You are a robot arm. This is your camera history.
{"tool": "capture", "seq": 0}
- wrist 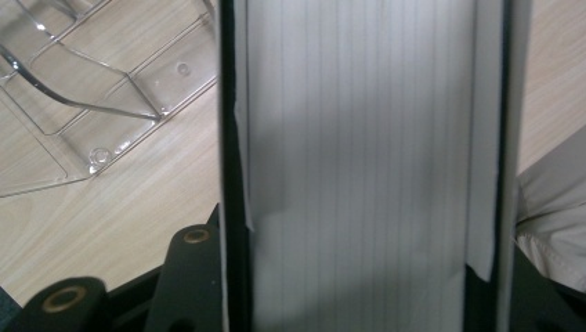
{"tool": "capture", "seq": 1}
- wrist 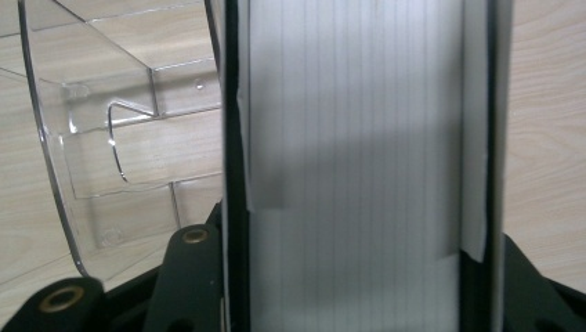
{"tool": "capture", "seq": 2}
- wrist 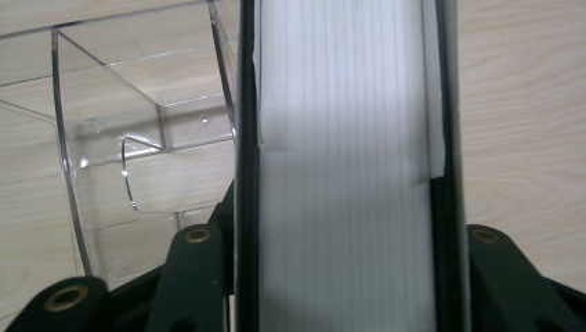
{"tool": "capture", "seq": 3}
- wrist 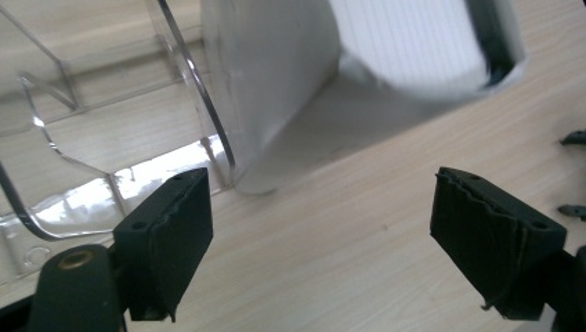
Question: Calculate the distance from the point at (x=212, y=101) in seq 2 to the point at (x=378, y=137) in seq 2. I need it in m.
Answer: 0.230 metres

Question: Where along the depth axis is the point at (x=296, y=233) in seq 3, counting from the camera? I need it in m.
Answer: 0.257 metres

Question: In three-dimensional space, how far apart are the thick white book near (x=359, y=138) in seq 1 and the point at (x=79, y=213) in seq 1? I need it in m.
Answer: 0.272 metres

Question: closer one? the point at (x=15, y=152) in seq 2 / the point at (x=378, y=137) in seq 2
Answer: the point at (x=378, y=137) in seq 2

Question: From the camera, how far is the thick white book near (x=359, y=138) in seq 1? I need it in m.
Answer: 0.060 metres

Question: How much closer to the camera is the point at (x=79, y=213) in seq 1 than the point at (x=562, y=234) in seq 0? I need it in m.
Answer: 0.113 metres

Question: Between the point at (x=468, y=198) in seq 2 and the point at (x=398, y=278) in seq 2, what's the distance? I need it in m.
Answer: 0.252 metres

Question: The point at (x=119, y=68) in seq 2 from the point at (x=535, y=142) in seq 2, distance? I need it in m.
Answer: 0.389 metres

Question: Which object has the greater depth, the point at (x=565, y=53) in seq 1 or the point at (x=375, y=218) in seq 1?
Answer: the point at (x=565, y=53) in seq 1

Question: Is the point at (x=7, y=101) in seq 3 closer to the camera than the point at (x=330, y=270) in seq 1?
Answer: no

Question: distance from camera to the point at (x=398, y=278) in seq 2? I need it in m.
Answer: 0.062 metres

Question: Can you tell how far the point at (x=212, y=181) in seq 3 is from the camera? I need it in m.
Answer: 0.245 metres

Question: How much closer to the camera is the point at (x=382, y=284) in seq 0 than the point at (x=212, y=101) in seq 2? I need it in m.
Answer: 0.207 metres

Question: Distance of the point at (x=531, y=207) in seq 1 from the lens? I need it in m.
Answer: 0.265 metres

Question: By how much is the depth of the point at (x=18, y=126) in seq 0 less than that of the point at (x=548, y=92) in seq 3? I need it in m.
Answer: 0.121 metres

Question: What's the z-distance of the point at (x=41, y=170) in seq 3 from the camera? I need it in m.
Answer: 0.214 metres

